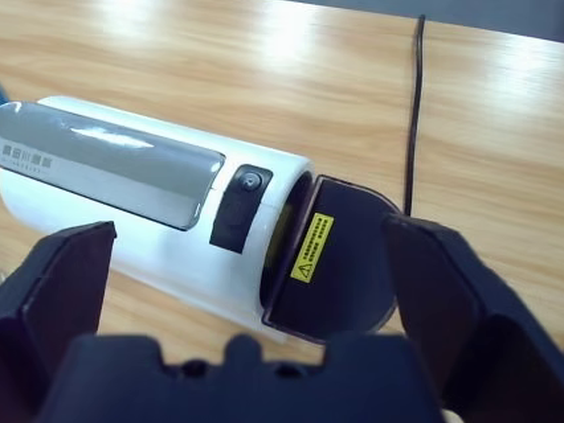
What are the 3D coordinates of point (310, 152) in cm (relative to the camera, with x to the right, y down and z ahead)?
(3.2, -6.7, 46.7)

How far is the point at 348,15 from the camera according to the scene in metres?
0.534

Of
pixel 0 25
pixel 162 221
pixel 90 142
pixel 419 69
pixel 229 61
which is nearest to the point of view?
pixel 162 221

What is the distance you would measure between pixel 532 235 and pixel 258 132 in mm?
305

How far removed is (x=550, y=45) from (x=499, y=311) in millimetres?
521

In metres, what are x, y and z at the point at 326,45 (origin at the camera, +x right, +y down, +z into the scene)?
(0.054, -0.208, 0.520)

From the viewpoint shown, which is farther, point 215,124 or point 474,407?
point 215,124

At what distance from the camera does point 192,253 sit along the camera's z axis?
209 millimetres

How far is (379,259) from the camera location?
24.1cm

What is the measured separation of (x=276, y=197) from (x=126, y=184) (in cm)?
8.7

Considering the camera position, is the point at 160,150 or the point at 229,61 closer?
the point at 160,150

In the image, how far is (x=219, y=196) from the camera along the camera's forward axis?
206mm

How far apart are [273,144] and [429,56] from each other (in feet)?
0.685

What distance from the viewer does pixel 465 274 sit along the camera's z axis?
0.283 feet

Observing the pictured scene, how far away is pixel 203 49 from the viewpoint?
0.544 metres

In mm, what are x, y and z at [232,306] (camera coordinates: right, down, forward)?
(-29, 56, 228)

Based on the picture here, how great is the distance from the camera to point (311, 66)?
1.675 ft

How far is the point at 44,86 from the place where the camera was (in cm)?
55.7

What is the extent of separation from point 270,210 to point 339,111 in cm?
31.2

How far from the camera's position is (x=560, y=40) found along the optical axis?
138.9cm

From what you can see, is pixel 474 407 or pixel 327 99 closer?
pixel 474 407

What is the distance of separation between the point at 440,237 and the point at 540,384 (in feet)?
0.126

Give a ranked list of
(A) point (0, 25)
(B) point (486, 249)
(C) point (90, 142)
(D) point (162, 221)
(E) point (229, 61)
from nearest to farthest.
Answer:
(D) point (162, 221) → (C) point (90, 142) → (B) point (486, 249) → (E) point (229, 61) → (A) point (0, 25)
